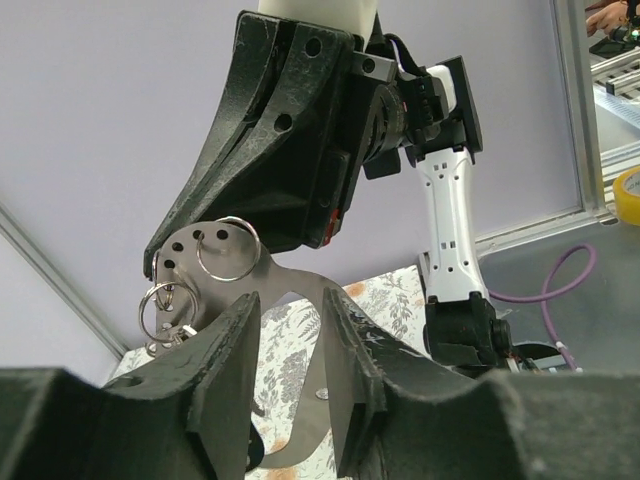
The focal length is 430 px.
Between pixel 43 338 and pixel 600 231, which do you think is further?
pixel 43 338

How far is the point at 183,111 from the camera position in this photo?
27.67 inches

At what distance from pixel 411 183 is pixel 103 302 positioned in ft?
2.336

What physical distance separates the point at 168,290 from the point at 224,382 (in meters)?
0.083

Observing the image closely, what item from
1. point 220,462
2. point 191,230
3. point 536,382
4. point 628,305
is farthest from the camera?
point 628,305

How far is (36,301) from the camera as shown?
0.844 m

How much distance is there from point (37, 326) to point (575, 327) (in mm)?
939

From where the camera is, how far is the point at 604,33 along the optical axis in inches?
42.02

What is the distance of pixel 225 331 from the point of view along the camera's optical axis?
100 millimetres

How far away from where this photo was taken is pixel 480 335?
45.9 centimetres

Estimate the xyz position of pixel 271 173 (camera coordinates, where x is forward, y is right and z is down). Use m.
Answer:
(0.190, -0.022, -0.029)

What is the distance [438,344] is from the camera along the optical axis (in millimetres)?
479

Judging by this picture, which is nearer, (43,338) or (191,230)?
(191,230)

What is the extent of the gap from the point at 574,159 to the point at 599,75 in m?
0.527

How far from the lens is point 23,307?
81.2cm

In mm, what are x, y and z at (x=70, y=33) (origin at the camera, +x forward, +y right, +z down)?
(642, -387, -320)

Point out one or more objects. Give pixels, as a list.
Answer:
- wire keyring [227,251]

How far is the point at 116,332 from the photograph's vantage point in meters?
0.987
